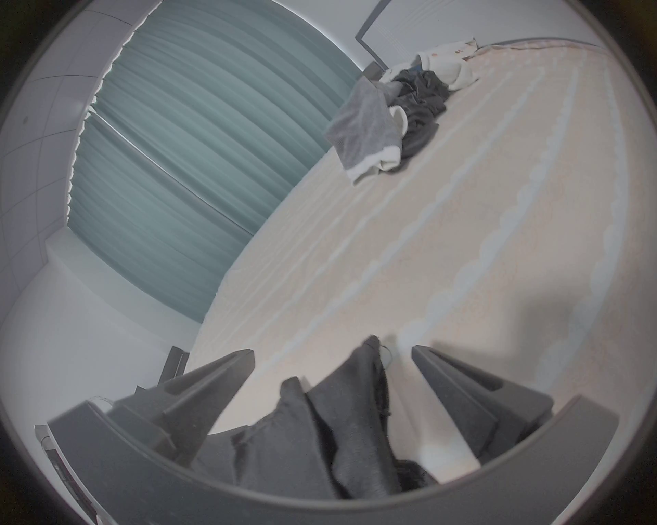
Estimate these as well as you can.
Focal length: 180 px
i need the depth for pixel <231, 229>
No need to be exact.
approximately 151 centimetres

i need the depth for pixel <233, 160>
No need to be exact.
approximately 120 centimetres

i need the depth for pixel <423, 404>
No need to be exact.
approximately 8 centimetres

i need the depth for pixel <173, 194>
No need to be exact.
approximately 121 centimetres

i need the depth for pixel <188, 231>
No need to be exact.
approximately 143 centimetres

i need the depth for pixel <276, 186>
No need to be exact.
approximately 139 centimetres

